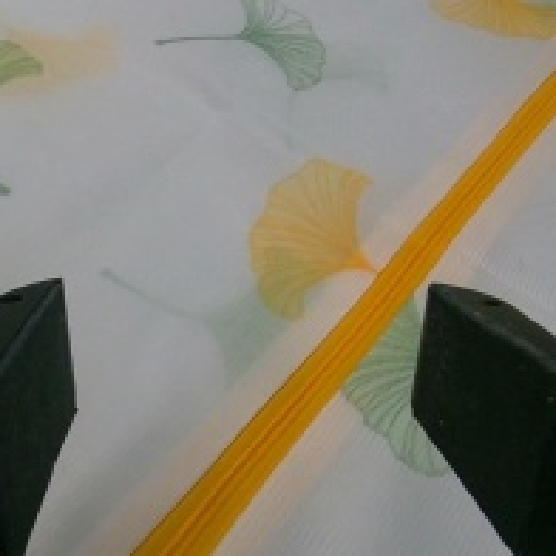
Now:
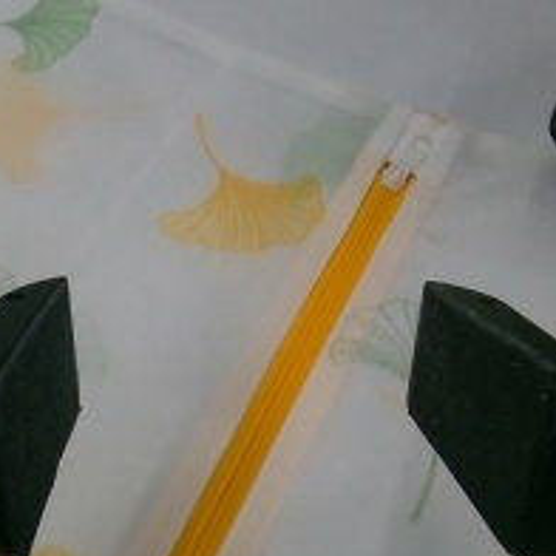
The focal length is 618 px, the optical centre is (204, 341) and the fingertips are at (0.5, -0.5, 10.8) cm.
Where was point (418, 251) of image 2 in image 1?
out of view
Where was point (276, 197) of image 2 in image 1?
[526, 11]
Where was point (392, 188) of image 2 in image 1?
out of view
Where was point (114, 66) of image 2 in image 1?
out of view
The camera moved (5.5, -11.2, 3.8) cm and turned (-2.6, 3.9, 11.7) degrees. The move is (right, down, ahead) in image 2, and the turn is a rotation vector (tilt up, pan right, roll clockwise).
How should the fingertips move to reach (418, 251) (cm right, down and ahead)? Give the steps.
In image 1: out of view, so can't triangulate
Estimated depth ≈ 19.2 cm
Right of the camera = (x - centre x) × depth / focal length = (418 - 204) × 19.2 / 618 = 6.6 cm
Down from the camera = (y - centre y) × depth / focal length = (251 - 341) × 19.2 / 618 = -2.8 cm
Offset = (right, down, depth) - fingertips = (6.6, -2.8, 19.2) - (0.5, -0.5, 10.8) = (6.1, -2.3, 8.4) cm
Is that point where the fingertips would close? no
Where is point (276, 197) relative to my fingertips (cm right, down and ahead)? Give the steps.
In image 1: (526, 11)
Lens distortion: small
With the camera's turn undone = (526, 11) rotated by (2.6, -3.9, -11.7) degrees = (407, -70)
Parallax in y = -70 - 197 = -267 px
Pixels from centre = -70 - 341 = -411 px
Depth = (focal length × move down - pixels from centre × move ahead) / parallax = (618 × (-11.2) - (-411) × 3.8) / (-267) = (-6921.6 - (-1561.8)) / (-267) = -5359.8 / (-267) = 20.1 cm
Right of the camera = (x - centre x) × depth / focal length = (276 - 204) × 20.1 / 618 = 2.3 cm
Down from the camera = (y - centre y) × depth / focal length = (197 - 341) × 20.1 / 618 = -4.7 cm
Offset = (right, down, depth) - fingertips = (2.3, -4.7, 20.1) - (0.5, -0.5, 10.8) = (1.8, -4.2, 9.3) cm
Is that point where the fingertips would close? no
